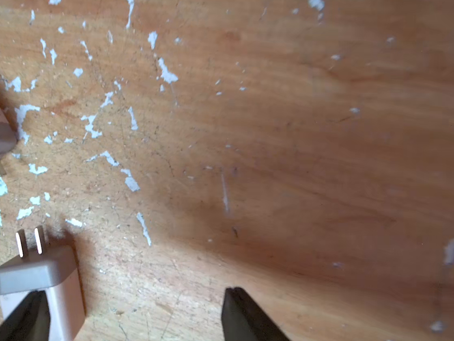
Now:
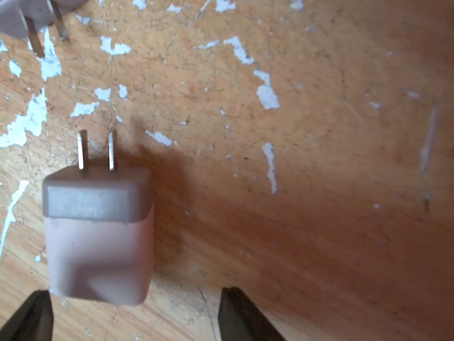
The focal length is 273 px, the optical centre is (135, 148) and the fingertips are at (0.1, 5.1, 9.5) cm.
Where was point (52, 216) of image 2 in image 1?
[3, 293]
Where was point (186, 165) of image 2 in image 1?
[94, 237]
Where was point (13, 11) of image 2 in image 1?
out of view
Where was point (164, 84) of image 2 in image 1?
[71, 187]
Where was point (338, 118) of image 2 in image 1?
[173, 189]
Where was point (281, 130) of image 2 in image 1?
[144, 203]
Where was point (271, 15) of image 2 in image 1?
[122, 135]
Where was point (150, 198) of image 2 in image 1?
[70, 265]
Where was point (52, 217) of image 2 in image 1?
[4, 294]
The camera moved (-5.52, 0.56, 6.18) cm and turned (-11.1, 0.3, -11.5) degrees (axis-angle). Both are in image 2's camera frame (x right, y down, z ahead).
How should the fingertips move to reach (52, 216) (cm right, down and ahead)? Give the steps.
In image 1: (3, 293)
Lens distortion: small
With the camera's turn undone = (3, 293) rotated by (11.1, -0.3, 11.5) degrees = (-9, 205)
Disparity in x = -9 - 52 = -61 px
Pixels from centre = -9 - 135 = -144 px
Depth = (focal length × move right - pixels from centre × move ahead) / disparity = (273 × (-5.52) - (-144) × 6.18) / (-61) = (-1506.96 - (-889.92)) / (-61) = -617.04 / (-61) = 10.1 cm
Right of the camera = (x - centre x) × depth / focal length = (52 - 135) × 10.1 / 273 = -3.1 cm
Down from the camera = (y - centre y) × depth / focal length = (216 - 148) × 10.1 / 273 = 2.5 cm
From the fingertips = (right, down, depth) - fingertips = (-3.1, 2.5, 10.1) - (0.1, 5.1, 9.5) = (-3.2, -2.6, 0.6) cm
Would the fingertips close on that exact spot? no
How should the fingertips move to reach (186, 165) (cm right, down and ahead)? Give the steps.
In image 1: (94, 237)
Lens distortion: small
With the camera's turn undone = (94, 237) rotated by (11.1, -0.3, 11.5) degrees = (83, 172)
Disparity in x = 83 - 186 = -103 px
Pixels from centre = 83 - 135 = -52 px
Depth = (focal length × move right - pixels from centre × move ahead) / disparity = (273 × (-5.52) - (-52) × 6.18) / (-103) = (-1506.96 - (-321.36)) / (-103) = -1185.6 / (-103) = 11.5 cm
Right of the camera = (x - centre x) × depth / focal length = (186 - 135) × 11.5 / 273 = 2.1 cm
Down from the camera = (y - centre y) × depth / focal length = (165 - 148) × 11.5 / 273 = 0.7 cm
From the fingertips = (right, down, depth) - fingertips = (2.1, 0.7, 11.5) - (0.1, 5.1, 9.5) = (2.0, -4.4, 2.0) cm
Would the fingertips close on that exact spot? no
